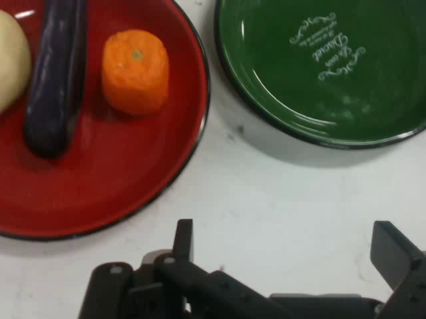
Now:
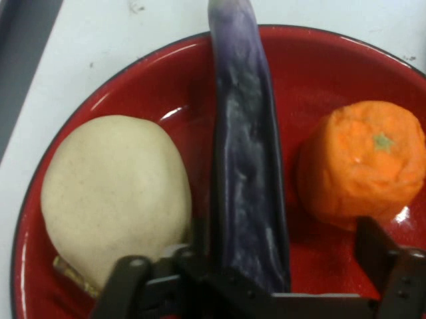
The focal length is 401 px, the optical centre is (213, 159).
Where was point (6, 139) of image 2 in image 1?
out of view
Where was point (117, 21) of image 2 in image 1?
out of view
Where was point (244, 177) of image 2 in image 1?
[52, 52]
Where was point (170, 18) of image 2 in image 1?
out of view
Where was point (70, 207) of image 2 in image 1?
out of view
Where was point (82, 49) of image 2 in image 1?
out of view
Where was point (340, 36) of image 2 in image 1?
out of view
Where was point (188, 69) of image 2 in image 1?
out of view
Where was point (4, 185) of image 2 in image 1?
out of view
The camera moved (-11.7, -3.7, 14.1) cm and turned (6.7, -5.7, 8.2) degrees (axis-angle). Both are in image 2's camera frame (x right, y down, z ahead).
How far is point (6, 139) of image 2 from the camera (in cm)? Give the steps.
Match in image 1: out of view, so can't triangulate
Estimated depth ≈ 27.7 cm
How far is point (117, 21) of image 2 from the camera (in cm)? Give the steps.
Match in image 1: out of view, so can't triangulate
Estimated depth ≈ 28.9 cm
